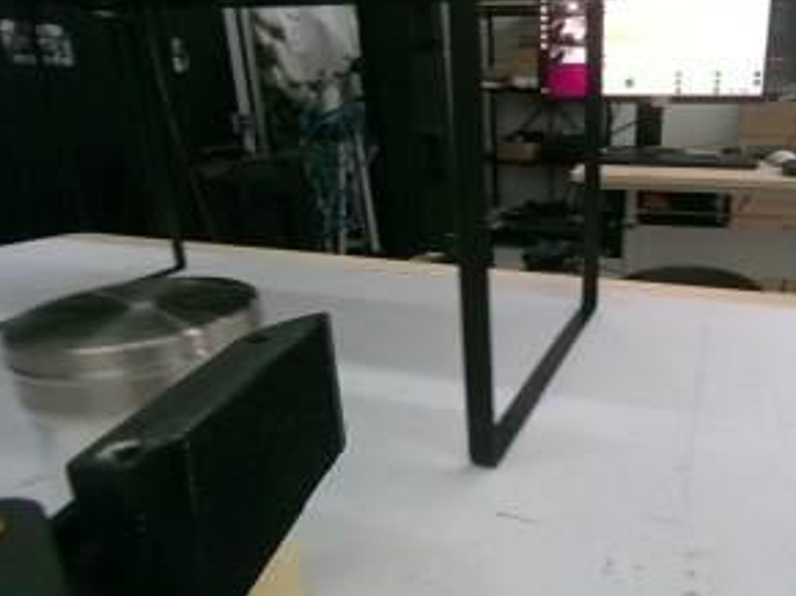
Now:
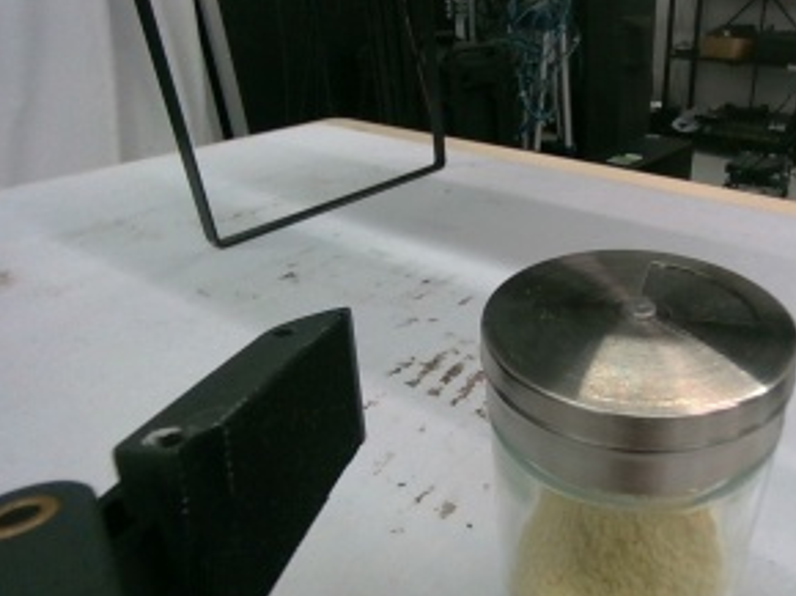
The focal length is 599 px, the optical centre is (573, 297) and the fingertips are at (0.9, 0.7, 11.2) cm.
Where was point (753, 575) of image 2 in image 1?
[373, 543]
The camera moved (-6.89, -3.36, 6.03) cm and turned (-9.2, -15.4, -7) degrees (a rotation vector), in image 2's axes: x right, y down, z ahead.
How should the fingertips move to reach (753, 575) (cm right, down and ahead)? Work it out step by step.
In image 1: (373, 543)
Lens distortion: small
With the camera's turn undone = (373, 543) rotated by (9.2, 15.4, 7) degrees = (526, 413)
Disparity in x = 526 − 753 = -227 px
Pixels from centre = 526 − 573 = -47 px
Depth = (focal length × move right − pixels from centre × move ahead) ÷ disparity = (599 × (-6.89) − (-47) × 6.03) ÷ (-227) = (-4127.11 − (-283.41)) ÷ (-227) = -3843.7 ÷ (-227) = 16.9 cm
Right of the camera = (x − centre x) × depth ÷ focal length = (753 − 573) × 16.9 ÷ 599 = 5.1 cm
Down from the camera = (y − centre y) × depth ÷ focal length = (575 − 297) × 16.9 ÷ 599 = 7.8 cm
Offset = (right, down, depth) − fingertips = (5.1, 7.8, 16.9) − (0.9, 0.7, 11.2) = (4.2, 7.1, 5.7) cm
Is that point where the fingertips would close? no
